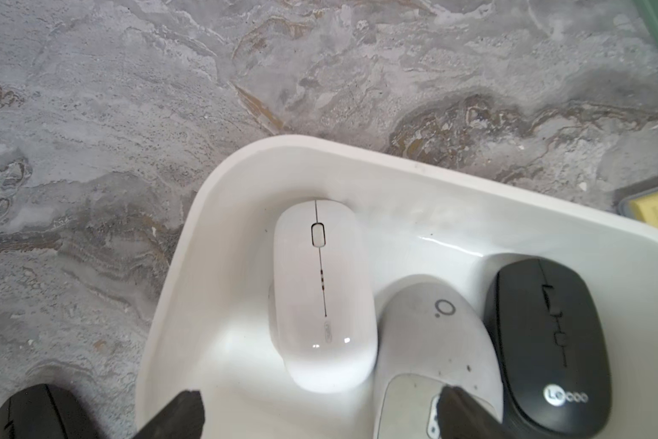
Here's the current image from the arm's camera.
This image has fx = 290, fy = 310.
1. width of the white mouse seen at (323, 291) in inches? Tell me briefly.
My estimate is 2.1 inches.
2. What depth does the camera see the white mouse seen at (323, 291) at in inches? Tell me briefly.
Its depth is about 6.1 inches.
